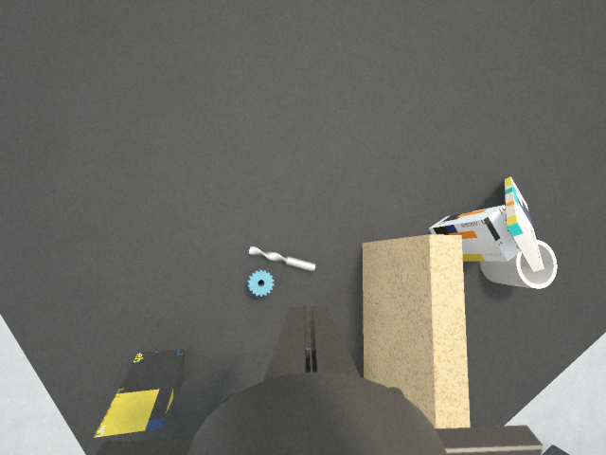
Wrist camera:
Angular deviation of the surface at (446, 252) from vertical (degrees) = 90 degrees
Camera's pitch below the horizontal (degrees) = 78 degrees
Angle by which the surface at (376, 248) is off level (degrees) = 90 degrees
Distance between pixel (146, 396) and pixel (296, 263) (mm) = 184 millimetres
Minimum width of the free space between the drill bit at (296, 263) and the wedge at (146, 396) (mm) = 120 millimetres
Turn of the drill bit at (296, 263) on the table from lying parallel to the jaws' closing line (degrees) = 18 degrees
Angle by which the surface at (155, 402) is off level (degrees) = 71 degrees
